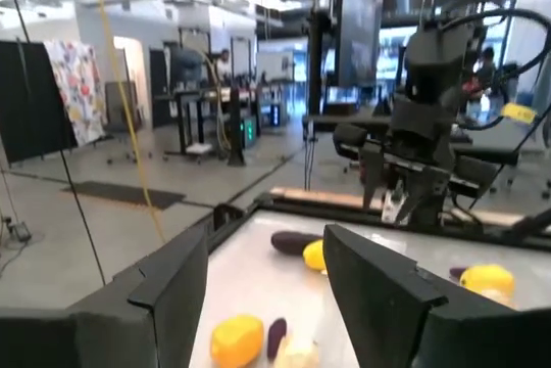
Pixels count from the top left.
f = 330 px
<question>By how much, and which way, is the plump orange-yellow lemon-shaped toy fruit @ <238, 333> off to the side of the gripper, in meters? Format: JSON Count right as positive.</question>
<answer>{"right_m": -0.012}</answer>
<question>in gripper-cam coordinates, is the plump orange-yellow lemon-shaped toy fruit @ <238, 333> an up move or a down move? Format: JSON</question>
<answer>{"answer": "down"}</answer>
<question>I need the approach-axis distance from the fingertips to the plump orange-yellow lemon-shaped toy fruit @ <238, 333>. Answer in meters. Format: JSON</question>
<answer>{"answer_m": 0.195}</answer>
